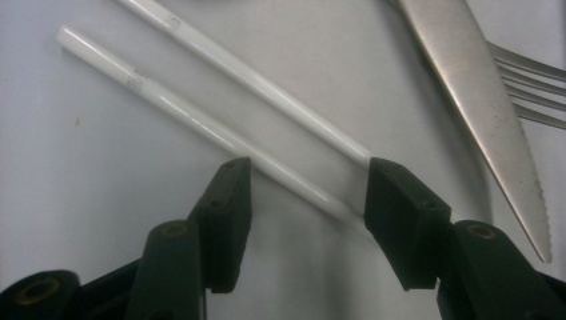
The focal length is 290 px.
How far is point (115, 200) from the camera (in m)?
0.109
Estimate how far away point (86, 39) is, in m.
0.108
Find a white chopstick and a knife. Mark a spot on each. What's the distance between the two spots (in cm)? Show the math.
White chopstick: at (250, 78), depth ~ 11.1 cm
Knife: at (442, 23), depth ~ 10.2 cm
Gap in the image plane ~ 7.1 cm
Depth gap = 11.1 - 10.2 = 0.9 cm
Straight-line distance = sqrt(gap in the image plane**2 + depth gap**2) = sqrt(7.1**2 + 0.9**2) = 7.2 cm
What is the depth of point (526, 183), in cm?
9.7
